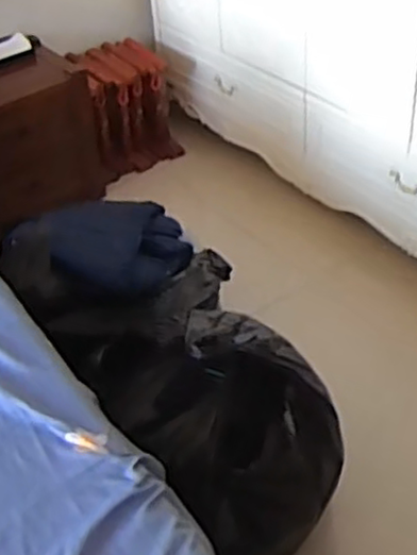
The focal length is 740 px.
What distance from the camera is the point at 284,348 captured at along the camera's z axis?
1.61 meters

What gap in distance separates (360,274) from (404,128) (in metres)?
0.46

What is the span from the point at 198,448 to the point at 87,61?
1.82 meters

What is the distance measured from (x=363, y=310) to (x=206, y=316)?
0.67 meters

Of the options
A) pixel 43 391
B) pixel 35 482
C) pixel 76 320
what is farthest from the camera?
pixel 76 320

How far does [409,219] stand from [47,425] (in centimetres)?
128.0

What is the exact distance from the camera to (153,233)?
1878 millimetres

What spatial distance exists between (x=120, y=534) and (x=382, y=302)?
1.29 metres

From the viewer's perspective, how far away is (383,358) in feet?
6.77

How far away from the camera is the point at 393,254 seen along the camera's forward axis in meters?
2.25

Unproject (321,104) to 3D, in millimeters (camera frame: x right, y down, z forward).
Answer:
(335, -518, 2202)

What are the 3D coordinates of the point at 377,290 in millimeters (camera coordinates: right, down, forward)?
(472, 31, 2162)

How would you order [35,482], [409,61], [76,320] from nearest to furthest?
1. [35,482]
2. [76,320]
3. [409,61]

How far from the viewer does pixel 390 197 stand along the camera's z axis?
83.06 inches

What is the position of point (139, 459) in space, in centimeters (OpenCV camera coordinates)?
(-10.4, 26.8, 113.1)

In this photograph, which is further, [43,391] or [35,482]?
[43,391]

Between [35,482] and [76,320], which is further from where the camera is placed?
[76,320]

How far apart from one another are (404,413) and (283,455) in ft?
2.43

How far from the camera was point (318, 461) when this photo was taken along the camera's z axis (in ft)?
4.81

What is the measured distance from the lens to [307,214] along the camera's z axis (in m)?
2.48

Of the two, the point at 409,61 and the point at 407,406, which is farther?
the point at 407,406

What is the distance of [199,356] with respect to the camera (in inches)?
53.42

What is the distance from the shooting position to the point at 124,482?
109.3 centimetres
